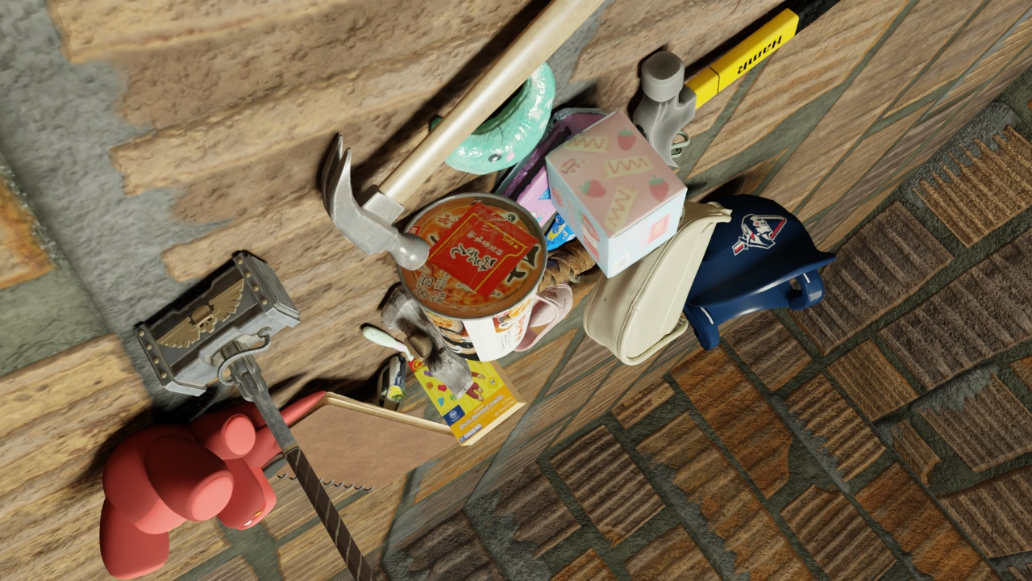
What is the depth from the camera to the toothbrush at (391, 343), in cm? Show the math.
Edges: (361, 329), (414, 357)
True size across the view: about 6.7 cm
Apparent size = sqrt((414 - 361)^2 + (357 - 329)^2) = 60 px
Focal length: about 740 px
Distance = focal length * true size / apparent size = 740 * 6.7 / 60 = 82.6 cm
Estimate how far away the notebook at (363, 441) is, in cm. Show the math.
Edges: (291, 420), (429, 459)
True size across the view: about 17.2 cm
Apparent size = sqrt((429 - 291)^2 + (459 - 420)^2) = 143 px
Distance = focal length * true size / apparent size = 740 * 17.2 / 143 = 89.0 cm
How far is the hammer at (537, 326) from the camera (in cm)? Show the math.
Edges: (409, 352), (579, 243)
True size across the view: about 22.5 cm
Apparent size = sqrt((579 - 409)^2 + (352 - 243)^2) = 202 px
Distance = focal length * true size / apparent size = 740 * 22.5 / 202 = 82.4 cm
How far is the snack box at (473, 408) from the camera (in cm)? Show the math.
Edges: (415, 359), (472, 444)
True size across the view: about 13.0 cm
Apparent size = sqrt((472 - 415)^2 + (444 - 359)^2) = 102 px
Distance = focal length * true size / apparent size = 740 * 13.0 / 102 = 94.3 cm
